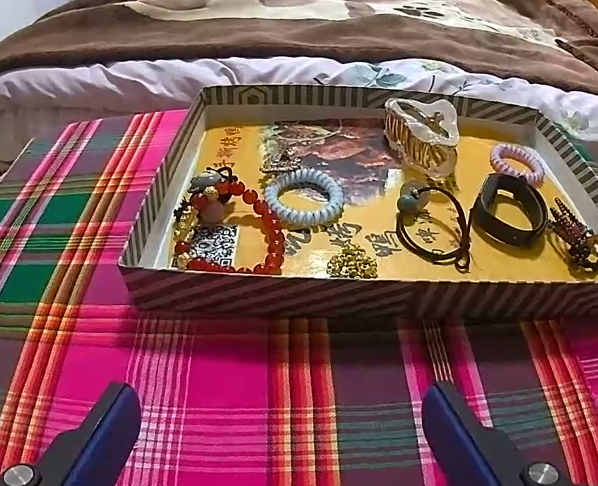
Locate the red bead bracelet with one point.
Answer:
(268, 236)

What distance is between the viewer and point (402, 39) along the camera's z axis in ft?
2.58

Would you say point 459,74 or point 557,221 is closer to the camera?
point 557,221

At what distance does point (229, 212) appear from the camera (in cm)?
28.0

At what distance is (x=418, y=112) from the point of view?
34.3 cm

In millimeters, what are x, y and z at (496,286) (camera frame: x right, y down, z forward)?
(99, 20, 198)

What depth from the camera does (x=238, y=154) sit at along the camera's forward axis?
0.34m

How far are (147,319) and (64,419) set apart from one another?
0.07 meters

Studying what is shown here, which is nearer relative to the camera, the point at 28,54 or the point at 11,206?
the point at 11,206

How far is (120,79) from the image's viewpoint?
0.61 meters

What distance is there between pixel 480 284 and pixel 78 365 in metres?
0.21

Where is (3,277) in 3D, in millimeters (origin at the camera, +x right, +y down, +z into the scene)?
(-199, 20, 237)

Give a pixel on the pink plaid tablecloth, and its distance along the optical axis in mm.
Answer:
[261, 410], 183 mm

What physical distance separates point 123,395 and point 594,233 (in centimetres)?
33.2

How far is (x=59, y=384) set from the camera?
0.19 m

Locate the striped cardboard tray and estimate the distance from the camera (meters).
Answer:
[359, 295], 0.205 meters

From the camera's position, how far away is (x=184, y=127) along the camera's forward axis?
12.35 inches

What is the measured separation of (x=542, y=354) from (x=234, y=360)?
0.549 ft

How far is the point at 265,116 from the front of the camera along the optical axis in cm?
38.1

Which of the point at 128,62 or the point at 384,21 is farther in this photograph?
the point at 384,21
